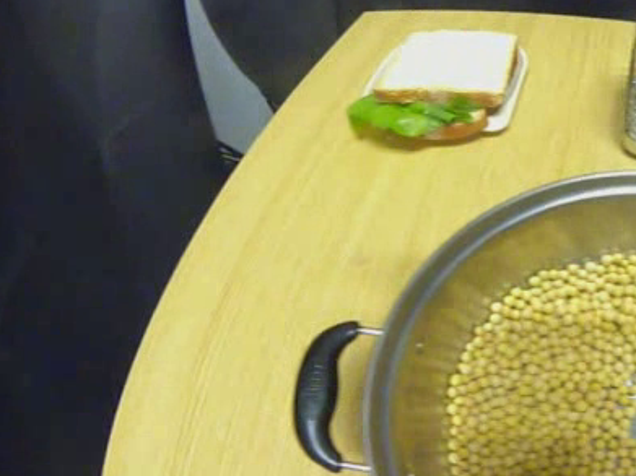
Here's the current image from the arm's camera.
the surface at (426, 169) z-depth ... 403 mm
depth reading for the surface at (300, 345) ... 341 mm
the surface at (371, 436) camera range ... 208 mm
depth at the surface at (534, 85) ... 435 mm
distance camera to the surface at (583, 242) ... 267 mm
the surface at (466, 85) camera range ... 386 mm
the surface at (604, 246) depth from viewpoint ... 268 mm
